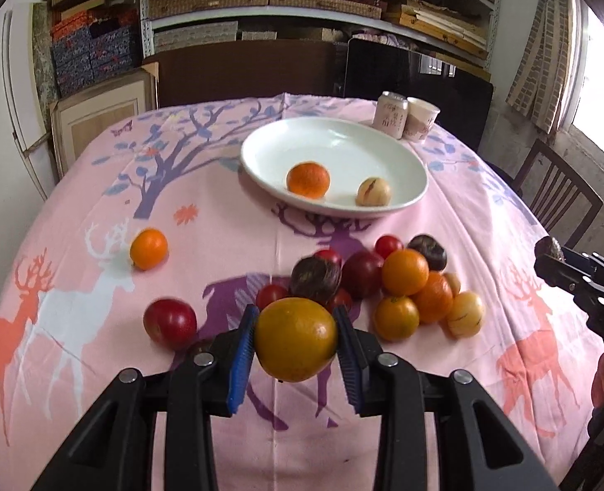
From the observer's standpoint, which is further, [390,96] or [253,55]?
[253,55]

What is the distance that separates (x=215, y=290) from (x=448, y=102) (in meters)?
1.470

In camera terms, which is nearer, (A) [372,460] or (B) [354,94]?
(A) [372,460]

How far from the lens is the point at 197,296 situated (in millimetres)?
206

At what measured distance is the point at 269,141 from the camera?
363 mm

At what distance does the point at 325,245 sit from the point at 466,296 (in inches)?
5.75

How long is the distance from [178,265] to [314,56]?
45.20 inches

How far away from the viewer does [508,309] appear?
0.706 feet

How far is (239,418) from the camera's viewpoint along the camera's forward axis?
143mm

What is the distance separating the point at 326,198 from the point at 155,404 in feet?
0.886

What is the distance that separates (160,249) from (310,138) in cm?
29.9

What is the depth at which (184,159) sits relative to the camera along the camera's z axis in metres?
0.350

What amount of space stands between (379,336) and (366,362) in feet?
0.421

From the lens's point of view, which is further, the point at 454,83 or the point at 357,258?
the point at 454,83

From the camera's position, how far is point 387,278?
0.593 feet

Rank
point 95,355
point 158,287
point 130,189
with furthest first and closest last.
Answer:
point 130,189
point 158,287
point 95,355

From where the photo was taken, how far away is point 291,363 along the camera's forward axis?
0.309ft

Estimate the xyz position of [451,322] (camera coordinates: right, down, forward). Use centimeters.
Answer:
(13.1, 6.7, 18.8)

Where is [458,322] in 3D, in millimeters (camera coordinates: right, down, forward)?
(134, 65, 181)

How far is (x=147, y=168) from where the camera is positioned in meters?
0.331

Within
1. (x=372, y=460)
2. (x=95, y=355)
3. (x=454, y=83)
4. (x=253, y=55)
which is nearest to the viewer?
(x=372, y=460)

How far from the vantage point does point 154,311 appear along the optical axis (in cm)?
15.4

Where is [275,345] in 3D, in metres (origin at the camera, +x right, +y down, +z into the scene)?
(-0.010, 0.040, 0.096)
